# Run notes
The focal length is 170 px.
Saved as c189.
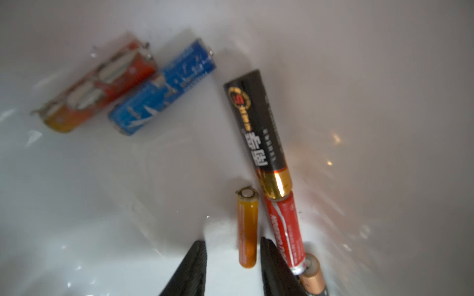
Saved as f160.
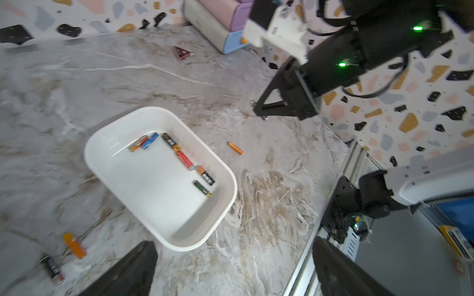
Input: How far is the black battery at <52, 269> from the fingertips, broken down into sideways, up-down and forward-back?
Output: 9.9 inches to the left, then 5.8 inches down, then 3.0 inches forward.
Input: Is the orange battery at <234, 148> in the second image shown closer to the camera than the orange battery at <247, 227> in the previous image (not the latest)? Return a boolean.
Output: False
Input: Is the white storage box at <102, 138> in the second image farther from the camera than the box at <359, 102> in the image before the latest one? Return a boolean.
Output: True
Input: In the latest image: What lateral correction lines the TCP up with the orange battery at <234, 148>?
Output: 0.1 inches to the right.
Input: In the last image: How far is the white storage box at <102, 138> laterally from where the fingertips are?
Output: 8.8 inches to the left.
